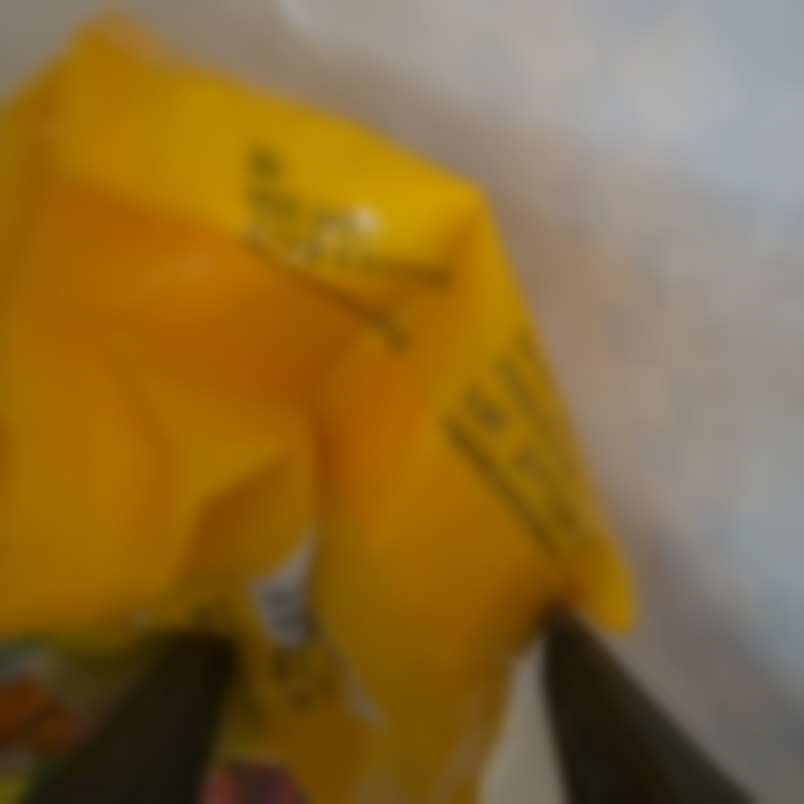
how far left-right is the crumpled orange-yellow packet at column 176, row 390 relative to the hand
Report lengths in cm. left by 2.7
